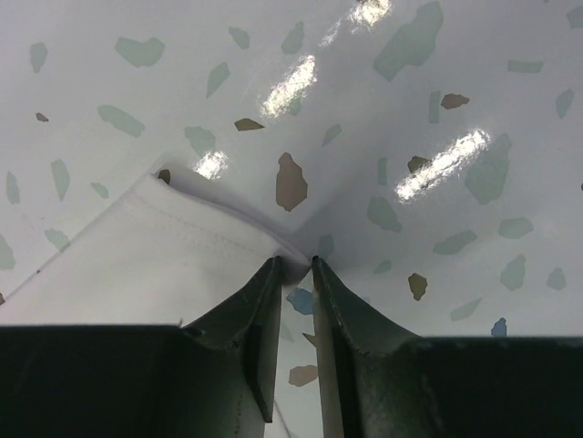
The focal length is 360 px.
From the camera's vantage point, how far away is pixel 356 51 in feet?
0.388

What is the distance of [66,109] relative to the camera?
0.140m

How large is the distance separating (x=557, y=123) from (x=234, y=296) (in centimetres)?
11.9

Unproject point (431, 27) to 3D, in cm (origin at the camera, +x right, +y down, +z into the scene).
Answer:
(4.2, -6.2, 11.3)

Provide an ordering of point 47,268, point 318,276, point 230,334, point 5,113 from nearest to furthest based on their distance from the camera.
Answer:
1. point 230,334
2. point 318,276
3. point 5,113
4. point 47,268

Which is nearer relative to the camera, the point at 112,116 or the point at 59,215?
the point at 112,116

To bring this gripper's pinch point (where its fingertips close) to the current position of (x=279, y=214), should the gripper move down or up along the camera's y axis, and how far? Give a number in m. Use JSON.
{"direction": "up", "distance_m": 0.022}

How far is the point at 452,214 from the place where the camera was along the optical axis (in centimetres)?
13.5

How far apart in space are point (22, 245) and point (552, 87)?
0.227 metres

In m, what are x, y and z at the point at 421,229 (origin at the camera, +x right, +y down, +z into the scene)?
(0.047, 0.002, 0.139)

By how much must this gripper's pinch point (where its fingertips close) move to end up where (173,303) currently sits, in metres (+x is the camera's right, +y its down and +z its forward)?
(-0.057, 0.018, 0.016)

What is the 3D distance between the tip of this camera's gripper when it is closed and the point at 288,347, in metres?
0.045

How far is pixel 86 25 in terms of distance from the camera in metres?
0.127

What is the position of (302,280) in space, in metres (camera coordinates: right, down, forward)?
(0.002, 0.024, 0.155)

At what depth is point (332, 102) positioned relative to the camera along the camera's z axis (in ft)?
0.412

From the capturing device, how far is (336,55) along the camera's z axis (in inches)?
4.71

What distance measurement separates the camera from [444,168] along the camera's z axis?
129 mm

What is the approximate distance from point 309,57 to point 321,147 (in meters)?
0.031

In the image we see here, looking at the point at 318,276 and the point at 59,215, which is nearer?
the point at 318,276

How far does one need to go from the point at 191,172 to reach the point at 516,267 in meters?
0.134

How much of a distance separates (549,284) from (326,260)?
8.8cm

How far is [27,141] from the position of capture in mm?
148

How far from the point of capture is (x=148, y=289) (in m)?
0.164

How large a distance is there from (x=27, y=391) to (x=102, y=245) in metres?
0.146

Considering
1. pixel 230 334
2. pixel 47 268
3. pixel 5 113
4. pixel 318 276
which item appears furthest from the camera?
pixel 47 268

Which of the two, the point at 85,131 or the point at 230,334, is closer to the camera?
the point at 230,334

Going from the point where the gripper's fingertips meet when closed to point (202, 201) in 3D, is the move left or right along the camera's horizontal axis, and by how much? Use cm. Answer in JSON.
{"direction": "left", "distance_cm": 3.8}
